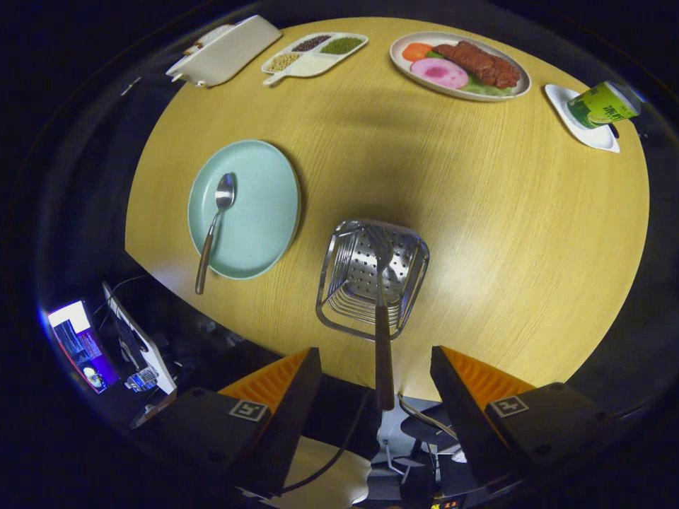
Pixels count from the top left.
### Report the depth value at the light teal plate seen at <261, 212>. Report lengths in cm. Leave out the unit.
29.9

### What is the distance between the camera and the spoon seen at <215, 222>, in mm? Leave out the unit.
309

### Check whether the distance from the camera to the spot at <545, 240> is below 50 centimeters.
Yes.

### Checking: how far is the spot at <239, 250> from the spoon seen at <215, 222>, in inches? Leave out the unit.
2.5

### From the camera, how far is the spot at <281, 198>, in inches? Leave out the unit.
11.2

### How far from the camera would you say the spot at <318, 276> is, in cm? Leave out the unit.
29.9

